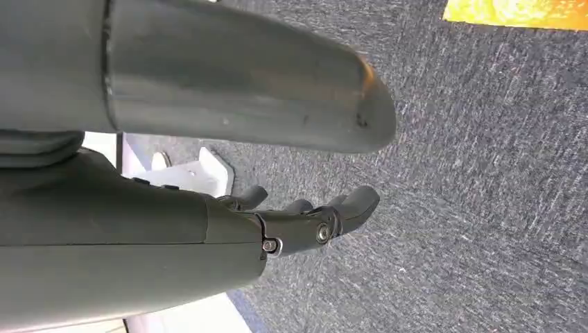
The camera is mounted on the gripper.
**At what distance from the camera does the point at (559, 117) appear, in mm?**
I'd estimate 435 mm.

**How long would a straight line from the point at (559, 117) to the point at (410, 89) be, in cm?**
Roughly 24.8 cm.

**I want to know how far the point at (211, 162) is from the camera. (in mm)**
It's 1373 mm away.

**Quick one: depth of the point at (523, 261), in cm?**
Roughly 49.2 cm.

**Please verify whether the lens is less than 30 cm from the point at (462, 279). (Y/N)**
N

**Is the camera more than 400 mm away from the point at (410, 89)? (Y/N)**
Y

